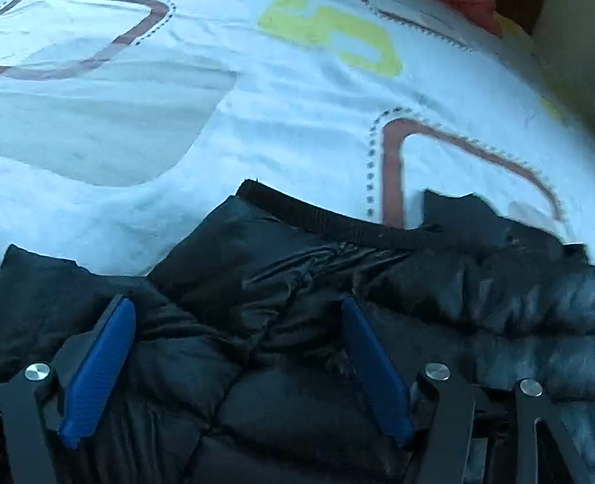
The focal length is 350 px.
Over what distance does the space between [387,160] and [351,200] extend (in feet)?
0.197

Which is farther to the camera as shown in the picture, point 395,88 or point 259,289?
point 395,88

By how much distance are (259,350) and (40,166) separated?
0.511 ft

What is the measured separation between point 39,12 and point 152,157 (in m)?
0.296

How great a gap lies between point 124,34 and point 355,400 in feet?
1.112

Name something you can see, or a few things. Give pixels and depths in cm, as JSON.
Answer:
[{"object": "black puffer jacket", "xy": [296, 358], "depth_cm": 13.4}, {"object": "bed", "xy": [102, 33], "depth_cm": 25.1}]

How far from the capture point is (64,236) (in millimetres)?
142

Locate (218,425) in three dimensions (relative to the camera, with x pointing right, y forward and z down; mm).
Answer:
(-26, 115, 68)

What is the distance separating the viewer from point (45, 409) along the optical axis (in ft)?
0.184

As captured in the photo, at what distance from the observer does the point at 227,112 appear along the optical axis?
0.754 ft

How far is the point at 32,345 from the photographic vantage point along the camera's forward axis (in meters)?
0.094

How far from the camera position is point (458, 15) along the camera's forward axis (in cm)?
74.6

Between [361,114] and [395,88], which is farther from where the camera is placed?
[395,88]

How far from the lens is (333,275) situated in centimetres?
15.4

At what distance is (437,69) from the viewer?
1.343ft

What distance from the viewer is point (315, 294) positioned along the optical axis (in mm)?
146

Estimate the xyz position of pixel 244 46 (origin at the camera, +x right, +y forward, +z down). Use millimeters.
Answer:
(-45, 294, -185)

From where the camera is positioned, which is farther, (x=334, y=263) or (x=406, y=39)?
(x=406, y=39)
